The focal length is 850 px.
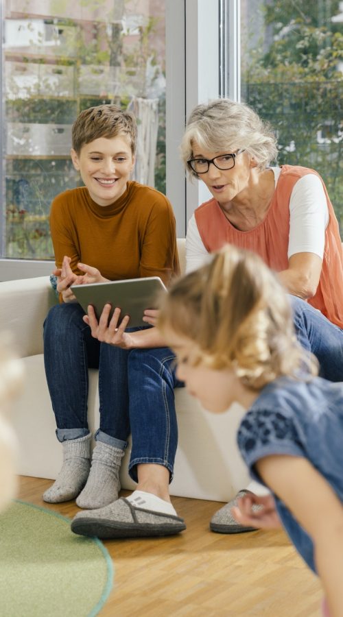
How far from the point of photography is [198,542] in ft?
6.72

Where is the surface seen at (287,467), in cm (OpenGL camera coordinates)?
(15, -20, -107)

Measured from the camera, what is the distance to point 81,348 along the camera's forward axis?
244 centimetres

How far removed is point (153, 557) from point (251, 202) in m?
1.03

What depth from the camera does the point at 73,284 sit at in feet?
7.97

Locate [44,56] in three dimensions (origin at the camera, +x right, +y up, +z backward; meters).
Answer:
(-0.63, 1.24, -4.17)

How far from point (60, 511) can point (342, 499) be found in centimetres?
137

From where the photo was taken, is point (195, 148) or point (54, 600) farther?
point (195, 148)

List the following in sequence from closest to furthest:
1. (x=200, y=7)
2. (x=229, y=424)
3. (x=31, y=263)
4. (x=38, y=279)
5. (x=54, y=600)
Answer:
(x=54, y=600)
(x=229, y=424)
(x=38, y=279)
(x=200, y=7)
(x=31, y=263)

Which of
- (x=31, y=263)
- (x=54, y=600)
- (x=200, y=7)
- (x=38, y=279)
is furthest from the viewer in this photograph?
(x=31, y=263)

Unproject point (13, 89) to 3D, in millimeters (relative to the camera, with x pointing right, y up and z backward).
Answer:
(-804, 1114, -4301)

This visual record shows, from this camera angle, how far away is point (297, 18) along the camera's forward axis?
3.27m

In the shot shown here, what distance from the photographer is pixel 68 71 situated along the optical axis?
13.4 ft

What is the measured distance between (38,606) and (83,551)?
0.30 meters

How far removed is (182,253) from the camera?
2859 millimetres

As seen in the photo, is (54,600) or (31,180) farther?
(31,180)

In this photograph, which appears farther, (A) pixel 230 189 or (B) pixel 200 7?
(B) pixel 200 7

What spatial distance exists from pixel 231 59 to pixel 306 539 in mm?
2764

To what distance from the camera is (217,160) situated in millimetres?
2355

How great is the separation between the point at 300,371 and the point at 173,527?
1.03 metres

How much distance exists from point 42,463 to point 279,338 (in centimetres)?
166

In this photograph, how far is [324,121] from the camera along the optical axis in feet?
10.8

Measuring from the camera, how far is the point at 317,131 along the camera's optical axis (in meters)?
3.33
